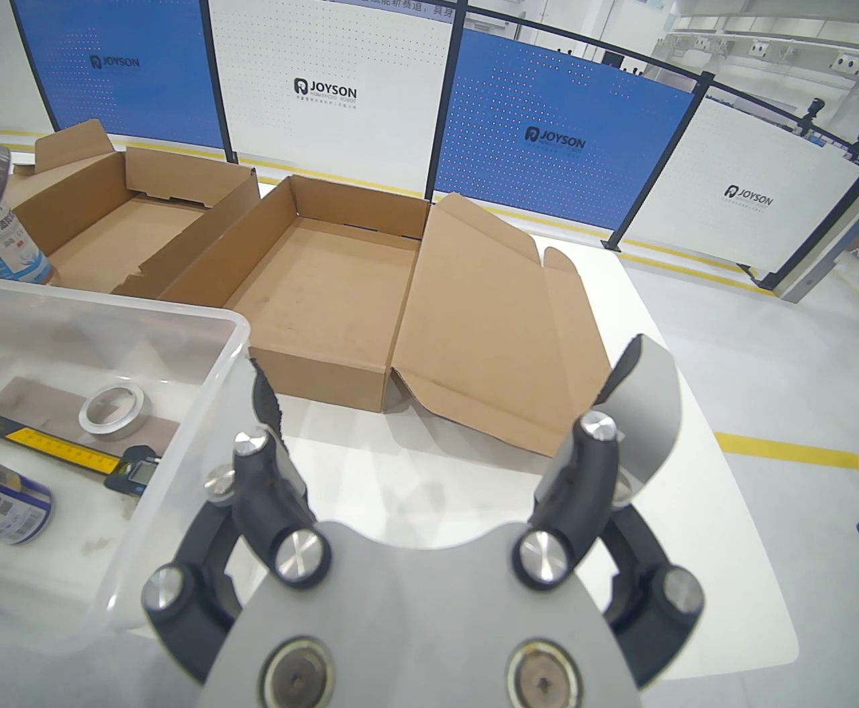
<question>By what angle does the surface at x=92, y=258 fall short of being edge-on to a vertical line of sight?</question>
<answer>90°</answer>
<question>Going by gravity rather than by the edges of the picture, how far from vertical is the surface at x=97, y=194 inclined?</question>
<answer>11°</answer>
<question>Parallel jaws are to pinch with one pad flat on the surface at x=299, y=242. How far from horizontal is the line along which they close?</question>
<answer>90°</answer>
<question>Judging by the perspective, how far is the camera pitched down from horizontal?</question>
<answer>50°</answer>
